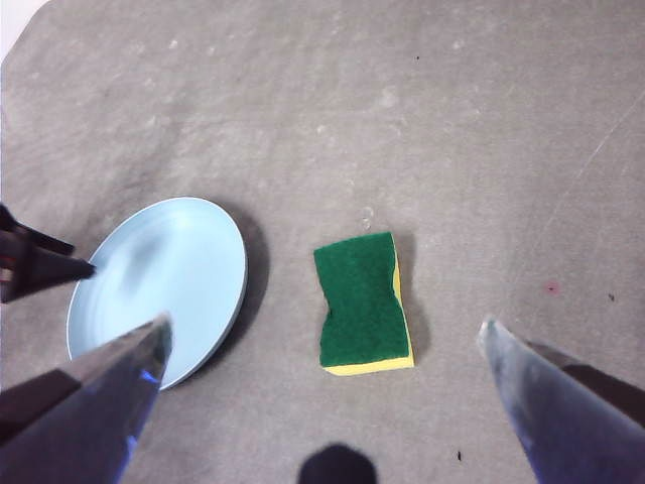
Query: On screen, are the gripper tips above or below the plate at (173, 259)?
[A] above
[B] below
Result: [B]
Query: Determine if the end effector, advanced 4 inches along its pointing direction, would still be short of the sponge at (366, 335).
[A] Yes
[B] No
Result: [A]
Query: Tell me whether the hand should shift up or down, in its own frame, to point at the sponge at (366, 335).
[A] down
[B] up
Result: [A]
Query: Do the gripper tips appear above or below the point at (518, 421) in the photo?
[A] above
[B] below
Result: [A]
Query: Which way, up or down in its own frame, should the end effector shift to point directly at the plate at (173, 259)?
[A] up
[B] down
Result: [B]
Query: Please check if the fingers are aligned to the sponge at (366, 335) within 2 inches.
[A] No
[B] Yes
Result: [A]
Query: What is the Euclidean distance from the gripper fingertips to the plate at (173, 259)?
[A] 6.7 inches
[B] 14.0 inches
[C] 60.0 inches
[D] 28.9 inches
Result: [B]
